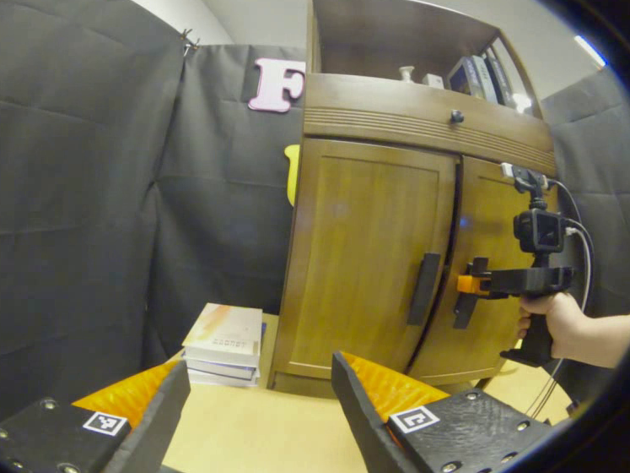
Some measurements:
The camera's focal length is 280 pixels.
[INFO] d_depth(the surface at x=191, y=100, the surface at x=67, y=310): 38 centimetres
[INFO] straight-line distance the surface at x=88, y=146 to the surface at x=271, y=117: 73 centimetres
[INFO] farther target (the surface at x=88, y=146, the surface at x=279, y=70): the surface at x=279, y=70
